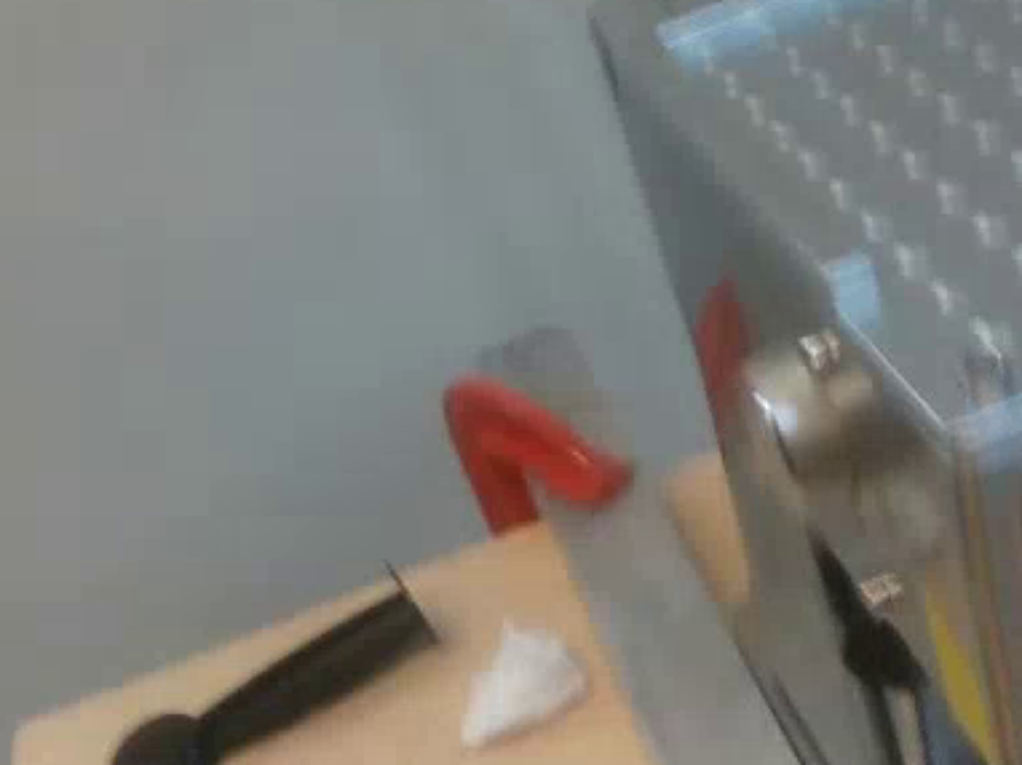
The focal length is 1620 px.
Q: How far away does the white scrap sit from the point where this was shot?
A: The picture puts the white scrap at a depth of 69.3 cm.
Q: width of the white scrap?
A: To grasp the white scrap, the gripper must open about 3.6 cm.
